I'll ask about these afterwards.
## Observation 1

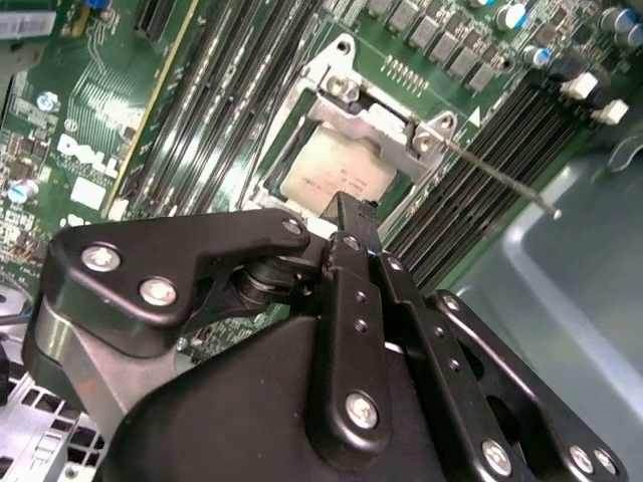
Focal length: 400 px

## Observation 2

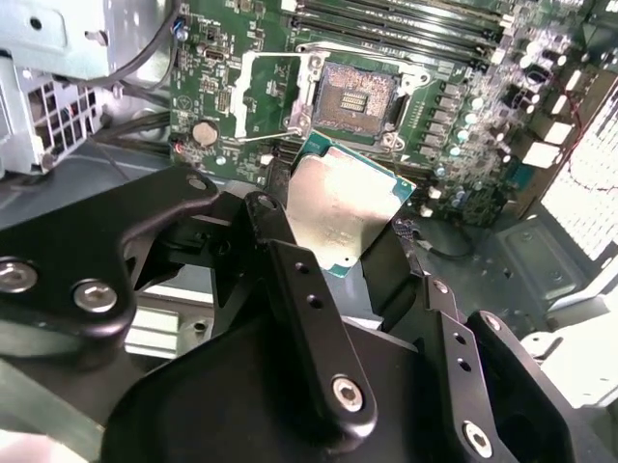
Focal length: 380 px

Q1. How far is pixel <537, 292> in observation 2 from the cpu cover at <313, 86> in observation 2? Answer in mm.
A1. 216

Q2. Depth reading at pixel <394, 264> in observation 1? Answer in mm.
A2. 128

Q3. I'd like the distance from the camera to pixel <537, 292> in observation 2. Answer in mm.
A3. 257

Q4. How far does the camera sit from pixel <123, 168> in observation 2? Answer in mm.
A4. 323

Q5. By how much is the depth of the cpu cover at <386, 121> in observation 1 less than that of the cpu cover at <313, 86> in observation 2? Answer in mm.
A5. 125

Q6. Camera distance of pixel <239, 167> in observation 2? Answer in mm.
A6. 338

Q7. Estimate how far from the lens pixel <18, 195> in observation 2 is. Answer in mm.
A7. 271

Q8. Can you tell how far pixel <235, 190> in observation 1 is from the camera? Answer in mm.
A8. 186

